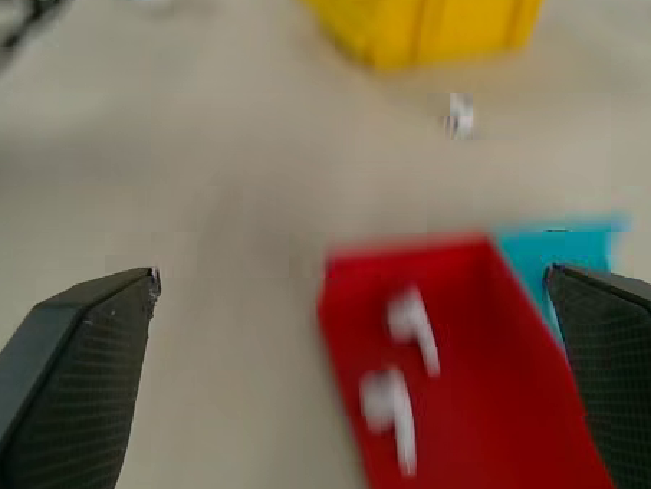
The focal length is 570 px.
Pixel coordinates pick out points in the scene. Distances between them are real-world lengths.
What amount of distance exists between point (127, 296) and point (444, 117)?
1.142 feet

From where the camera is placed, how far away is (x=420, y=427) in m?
0.218

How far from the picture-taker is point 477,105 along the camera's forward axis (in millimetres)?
419

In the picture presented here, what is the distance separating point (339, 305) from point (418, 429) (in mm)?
65

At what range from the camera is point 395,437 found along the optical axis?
8.46 inches

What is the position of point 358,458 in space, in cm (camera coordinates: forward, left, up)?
(21.0, -1.2, -7.9)

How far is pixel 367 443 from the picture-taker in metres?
0.213

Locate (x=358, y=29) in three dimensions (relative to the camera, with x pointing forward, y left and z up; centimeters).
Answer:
(41.0, -2.4, 15.5)

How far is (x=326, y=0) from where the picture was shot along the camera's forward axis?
17.25 inches

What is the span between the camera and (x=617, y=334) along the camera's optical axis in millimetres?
80

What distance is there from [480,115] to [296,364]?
0.253 m

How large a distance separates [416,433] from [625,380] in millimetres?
149

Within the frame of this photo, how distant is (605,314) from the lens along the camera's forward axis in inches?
3.30

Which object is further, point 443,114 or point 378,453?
point 443,114

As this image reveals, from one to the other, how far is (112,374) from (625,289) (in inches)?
2.94

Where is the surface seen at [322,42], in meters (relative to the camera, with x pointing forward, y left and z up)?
(0.483, 0.002, 0.172)

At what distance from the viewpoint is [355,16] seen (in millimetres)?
412

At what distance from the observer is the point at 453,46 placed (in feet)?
1.463

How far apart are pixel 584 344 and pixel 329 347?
0.528 feet
